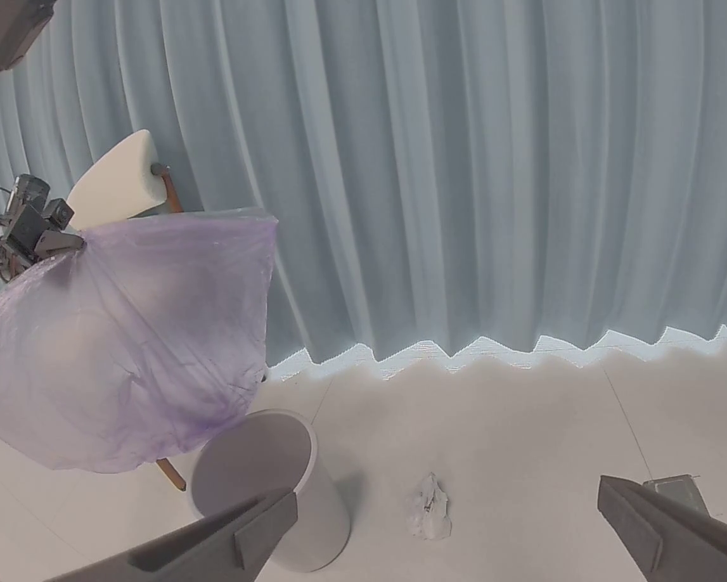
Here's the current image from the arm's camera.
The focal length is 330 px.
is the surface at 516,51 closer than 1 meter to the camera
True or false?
True
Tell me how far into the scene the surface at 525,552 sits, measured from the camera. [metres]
Looks like 0.404 meters.
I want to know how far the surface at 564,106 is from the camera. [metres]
Roughly 0.587 meters.
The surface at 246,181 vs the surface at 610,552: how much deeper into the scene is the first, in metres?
The surface at 246,181 sits 0.575 meters further back.
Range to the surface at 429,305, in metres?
It's 0.930 meters away.
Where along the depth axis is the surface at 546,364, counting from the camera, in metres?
The depth is 0.816 meters.
